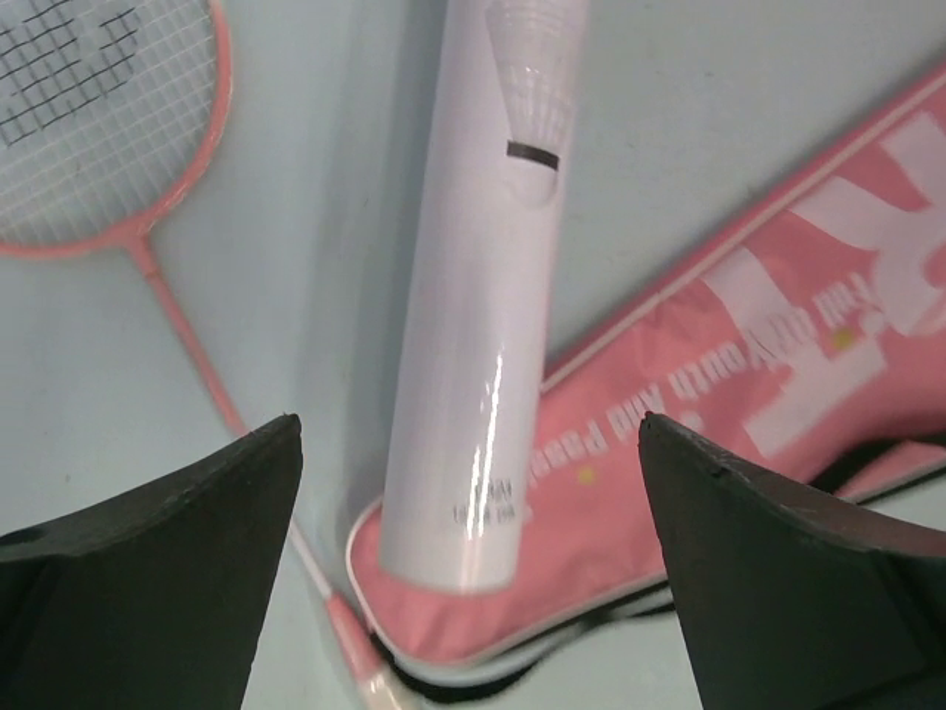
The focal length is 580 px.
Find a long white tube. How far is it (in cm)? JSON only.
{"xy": [504, 110], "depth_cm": 23.7}
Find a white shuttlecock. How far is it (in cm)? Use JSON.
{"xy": [537, 36], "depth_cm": 23.5}
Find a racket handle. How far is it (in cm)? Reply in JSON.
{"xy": [142, 258], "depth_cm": 30.1}
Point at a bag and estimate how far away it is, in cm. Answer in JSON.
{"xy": [793, 340], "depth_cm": 29.9}
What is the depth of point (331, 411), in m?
0.31
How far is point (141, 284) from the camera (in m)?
0.30
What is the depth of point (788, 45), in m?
0.30
